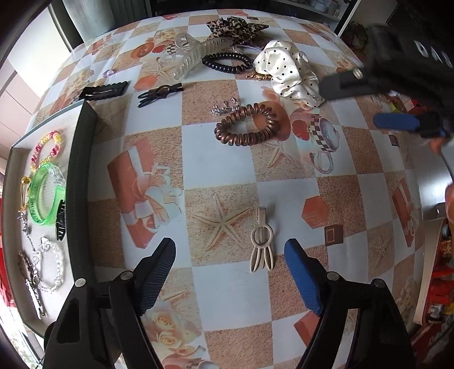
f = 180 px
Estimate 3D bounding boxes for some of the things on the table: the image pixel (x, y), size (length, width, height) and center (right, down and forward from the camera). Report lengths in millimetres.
- brown spiral hair tie: [222, 134], [60, 38, 21], [18, -53, 156] mm

